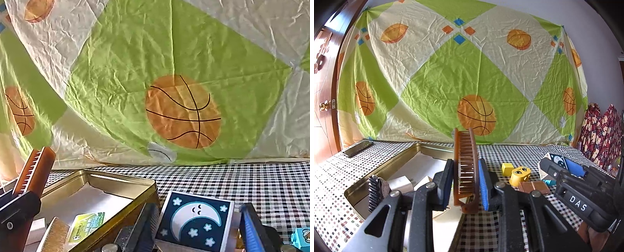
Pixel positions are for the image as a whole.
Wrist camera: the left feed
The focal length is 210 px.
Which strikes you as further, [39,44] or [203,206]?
[39,44]

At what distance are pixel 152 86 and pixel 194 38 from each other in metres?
0.131

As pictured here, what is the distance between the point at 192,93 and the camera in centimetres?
41.8

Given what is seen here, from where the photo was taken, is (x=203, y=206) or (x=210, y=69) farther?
(x=210, y=69)

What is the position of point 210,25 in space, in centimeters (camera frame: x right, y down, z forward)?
(9.9, -20.2, 38.0)

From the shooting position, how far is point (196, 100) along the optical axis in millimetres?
418

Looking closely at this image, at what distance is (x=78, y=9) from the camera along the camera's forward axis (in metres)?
0.459

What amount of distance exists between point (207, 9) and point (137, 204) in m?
0.375

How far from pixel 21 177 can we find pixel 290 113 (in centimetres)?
44.0

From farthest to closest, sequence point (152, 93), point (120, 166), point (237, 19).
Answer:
point (120, 166) → point (152, 93) → point (237, 19)

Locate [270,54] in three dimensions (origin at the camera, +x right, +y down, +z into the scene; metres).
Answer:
(0.214, -0.147, 0.355)

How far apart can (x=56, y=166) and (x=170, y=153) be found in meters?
0.348

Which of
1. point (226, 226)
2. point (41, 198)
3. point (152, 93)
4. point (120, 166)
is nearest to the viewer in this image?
point (226, 226)

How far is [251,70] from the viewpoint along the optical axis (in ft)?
1.223

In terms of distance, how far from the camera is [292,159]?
383 millimetres

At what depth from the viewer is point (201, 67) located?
1.317 feet

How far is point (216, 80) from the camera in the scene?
398 mm

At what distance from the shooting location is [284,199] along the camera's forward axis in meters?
0.272

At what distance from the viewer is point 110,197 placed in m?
0.376

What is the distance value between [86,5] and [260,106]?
0.465 m

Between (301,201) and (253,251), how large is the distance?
26.1 centimetres

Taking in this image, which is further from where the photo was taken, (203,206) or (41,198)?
(41,198)

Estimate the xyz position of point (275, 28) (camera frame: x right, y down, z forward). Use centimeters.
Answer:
(22.3, -20.1, 34.1)
